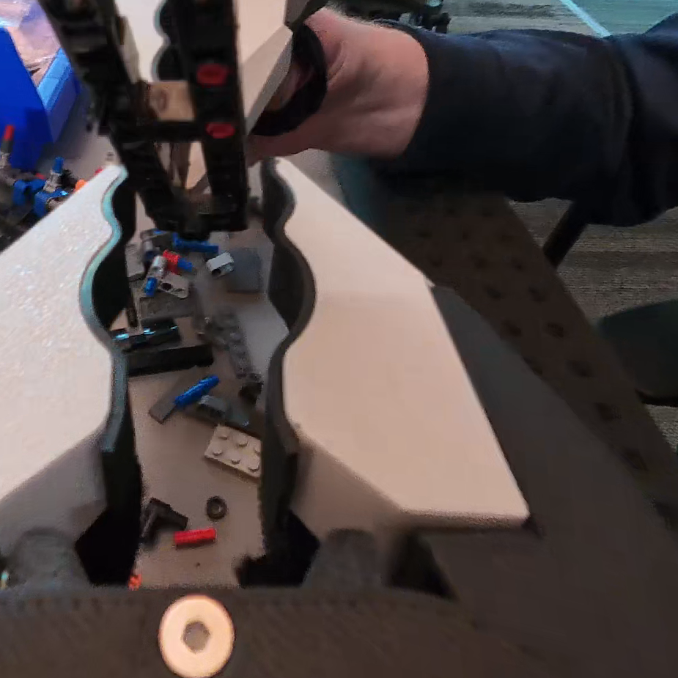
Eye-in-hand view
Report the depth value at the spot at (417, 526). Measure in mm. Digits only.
70

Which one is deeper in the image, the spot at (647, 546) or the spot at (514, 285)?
spot at (514, 285)

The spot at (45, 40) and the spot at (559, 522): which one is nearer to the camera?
spot at (559, 522)

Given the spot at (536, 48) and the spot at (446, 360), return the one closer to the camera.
spot at (446, 360)

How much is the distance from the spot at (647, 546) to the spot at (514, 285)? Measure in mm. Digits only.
271

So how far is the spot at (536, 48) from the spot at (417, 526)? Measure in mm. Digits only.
365

